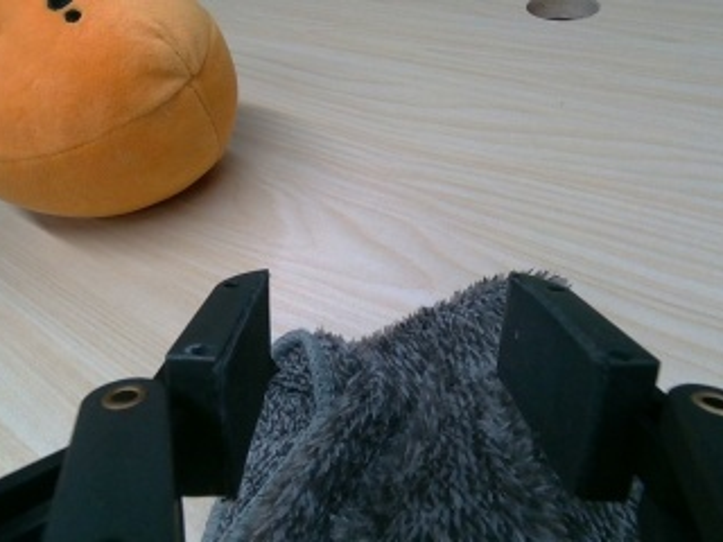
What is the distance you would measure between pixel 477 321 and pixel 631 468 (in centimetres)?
7.3

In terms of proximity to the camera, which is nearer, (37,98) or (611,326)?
(611,326)

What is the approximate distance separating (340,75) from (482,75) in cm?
9.0

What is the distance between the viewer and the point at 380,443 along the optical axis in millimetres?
129

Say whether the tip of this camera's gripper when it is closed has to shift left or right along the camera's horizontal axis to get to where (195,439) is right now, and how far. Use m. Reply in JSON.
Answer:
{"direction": "left", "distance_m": 0.028}

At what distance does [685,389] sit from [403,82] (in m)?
0.275

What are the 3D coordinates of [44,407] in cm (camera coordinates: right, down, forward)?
(-11.8, 5.1, 17.6)

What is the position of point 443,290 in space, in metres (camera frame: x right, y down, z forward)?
(0.032, 0.008, 0.197)

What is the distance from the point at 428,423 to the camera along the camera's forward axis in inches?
4.97

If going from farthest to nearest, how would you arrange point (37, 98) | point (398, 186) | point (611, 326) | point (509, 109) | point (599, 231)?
point (509, 109)
point (398, 186)
point (599, 231)
point (37, 98)
point (611, 326)

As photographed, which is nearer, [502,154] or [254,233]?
[254,233]

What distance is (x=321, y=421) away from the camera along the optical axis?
13.6 centimetres

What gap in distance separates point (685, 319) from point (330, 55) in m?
0.271

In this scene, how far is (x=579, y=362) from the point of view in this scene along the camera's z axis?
7.4 cm

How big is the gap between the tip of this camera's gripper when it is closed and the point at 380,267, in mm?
95

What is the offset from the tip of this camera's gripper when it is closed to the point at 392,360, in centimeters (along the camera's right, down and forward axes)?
(0.6, 2.0, 3.5)

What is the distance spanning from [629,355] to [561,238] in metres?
0.148

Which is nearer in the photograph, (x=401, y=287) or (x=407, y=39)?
(x=401, y=287)

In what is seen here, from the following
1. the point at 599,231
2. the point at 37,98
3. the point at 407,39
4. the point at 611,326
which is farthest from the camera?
the point at 407,39

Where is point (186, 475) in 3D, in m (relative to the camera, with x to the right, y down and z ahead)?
(-0.027, 0.031, 0.073)

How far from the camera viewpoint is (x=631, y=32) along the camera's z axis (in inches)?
12.77

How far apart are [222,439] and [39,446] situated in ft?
0.449

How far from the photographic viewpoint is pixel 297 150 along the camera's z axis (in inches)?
10.63

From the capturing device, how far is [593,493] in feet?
0.243

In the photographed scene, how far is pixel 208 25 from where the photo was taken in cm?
20.9

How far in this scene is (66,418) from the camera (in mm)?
172

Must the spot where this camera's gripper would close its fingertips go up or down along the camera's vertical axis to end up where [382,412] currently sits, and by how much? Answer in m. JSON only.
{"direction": "down", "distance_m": 0.032}
